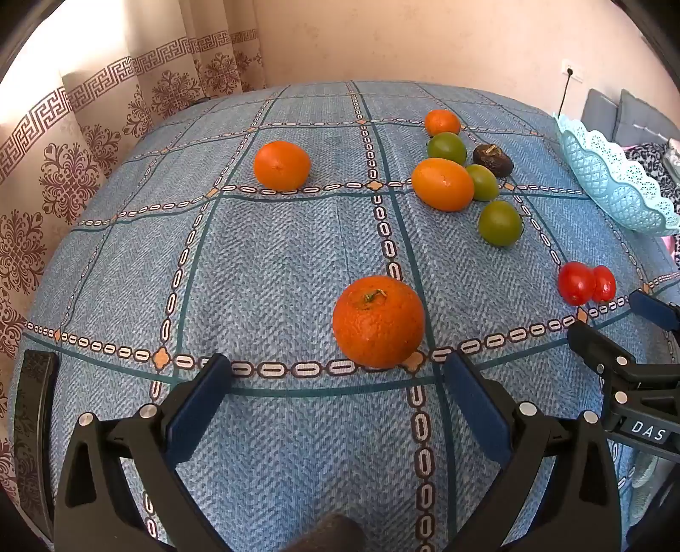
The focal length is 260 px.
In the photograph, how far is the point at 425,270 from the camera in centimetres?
14.0

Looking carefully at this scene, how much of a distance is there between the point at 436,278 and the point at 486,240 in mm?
53

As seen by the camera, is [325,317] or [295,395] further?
[325,317]

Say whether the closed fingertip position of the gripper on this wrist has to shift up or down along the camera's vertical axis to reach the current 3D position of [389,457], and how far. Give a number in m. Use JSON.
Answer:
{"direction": "down", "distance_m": 0.038}

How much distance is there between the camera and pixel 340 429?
0.317 ft

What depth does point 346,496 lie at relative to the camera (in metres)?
0.079

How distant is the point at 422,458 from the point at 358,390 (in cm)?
4.2

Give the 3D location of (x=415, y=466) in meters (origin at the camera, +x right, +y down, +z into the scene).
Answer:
(0.032, 0.076, 0.084)

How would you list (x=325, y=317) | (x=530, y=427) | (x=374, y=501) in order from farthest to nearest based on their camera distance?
1. (x=325, y=317)
2. (x=374, y=501)
3. (x=530, y=427)

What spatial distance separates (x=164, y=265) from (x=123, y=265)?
47 mm

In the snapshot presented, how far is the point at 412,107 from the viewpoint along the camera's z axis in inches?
11.24

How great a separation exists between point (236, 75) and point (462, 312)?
2.787 ft

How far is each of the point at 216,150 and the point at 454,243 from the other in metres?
0.249

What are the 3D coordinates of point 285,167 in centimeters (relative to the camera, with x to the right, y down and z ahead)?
(-3.6, -7.8, 16.7)

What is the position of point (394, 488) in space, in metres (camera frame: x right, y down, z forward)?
(0.023, 0.084, 0.080)

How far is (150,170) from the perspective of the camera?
22.9 centimetres

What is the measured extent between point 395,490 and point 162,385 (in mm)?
118

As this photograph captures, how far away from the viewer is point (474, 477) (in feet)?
0.251

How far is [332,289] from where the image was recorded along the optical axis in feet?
0.446

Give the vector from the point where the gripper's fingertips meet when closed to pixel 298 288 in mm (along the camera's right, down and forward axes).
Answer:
(-20, -31, 6)

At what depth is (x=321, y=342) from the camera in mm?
120

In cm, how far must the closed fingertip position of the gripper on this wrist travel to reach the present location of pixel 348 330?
3.9

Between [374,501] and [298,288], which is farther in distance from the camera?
[298,288]

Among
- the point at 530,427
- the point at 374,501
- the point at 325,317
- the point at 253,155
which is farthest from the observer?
the point at 253,155

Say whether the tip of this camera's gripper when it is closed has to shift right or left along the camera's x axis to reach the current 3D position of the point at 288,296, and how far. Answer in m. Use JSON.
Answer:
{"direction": "left", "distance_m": 0.025}

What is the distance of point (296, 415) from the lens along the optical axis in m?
0.100

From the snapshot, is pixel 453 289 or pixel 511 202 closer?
pixel 453 289
